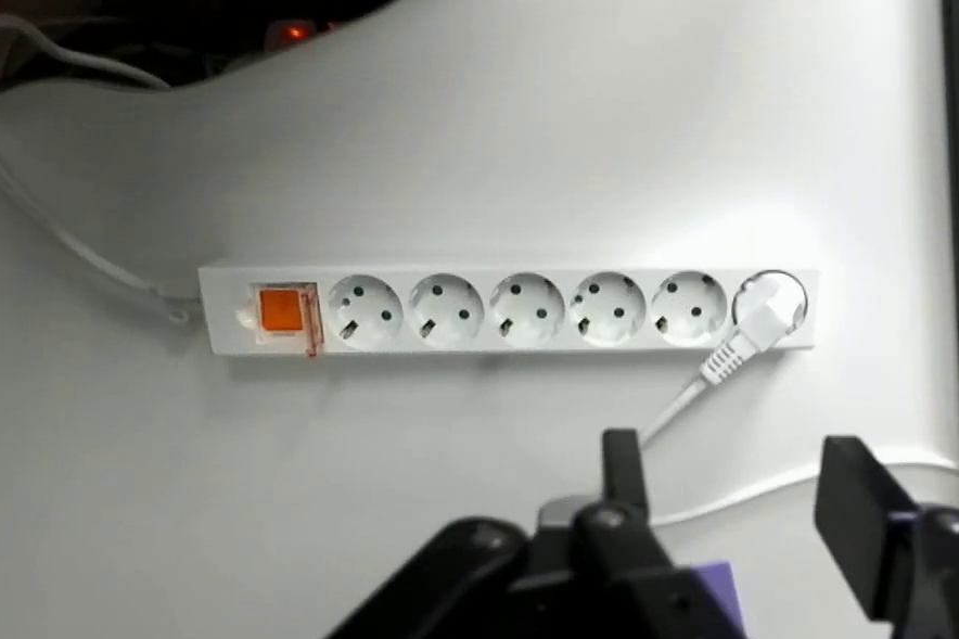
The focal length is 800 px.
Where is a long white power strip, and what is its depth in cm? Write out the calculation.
Location: (284, 310)
Opposite edges: (204, 308), (733, 308)
Size in the image = 733 - 204 = 529 px
Actual size: about 28.2 cm
Depth = focal length * actual size / size in the image = 800 * 28.2 / 529 = 42.6 cm
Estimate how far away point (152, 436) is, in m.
0.484
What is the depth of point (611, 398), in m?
0.482
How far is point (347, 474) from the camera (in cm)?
49.7
